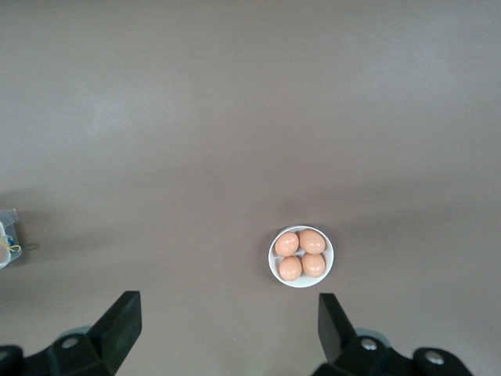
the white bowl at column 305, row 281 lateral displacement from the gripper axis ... 11.3 cm to the right
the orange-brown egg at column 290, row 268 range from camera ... 54.7 cm
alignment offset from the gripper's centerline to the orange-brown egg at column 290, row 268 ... 8.2 cm to the right; 12.7 cm down
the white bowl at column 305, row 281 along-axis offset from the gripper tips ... 38.1 cm
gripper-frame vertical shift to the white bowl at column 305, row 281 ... 15.7 cm down
